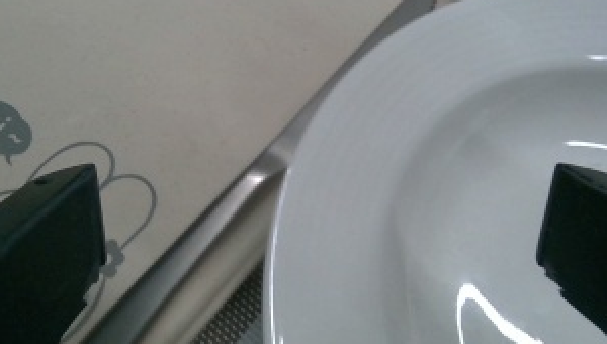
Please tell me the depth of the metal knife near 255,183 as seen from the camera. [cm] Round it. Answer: 16cm
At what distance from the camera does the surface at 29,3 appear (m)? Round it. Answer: 0.19m
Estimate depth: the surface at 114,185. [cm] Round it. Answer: 15cm
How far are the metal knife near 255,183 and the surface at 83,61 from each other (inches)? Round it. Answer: 4in
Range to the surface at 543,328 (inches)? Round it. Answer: 5in
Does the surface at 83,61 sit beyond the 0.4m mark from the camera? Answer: no
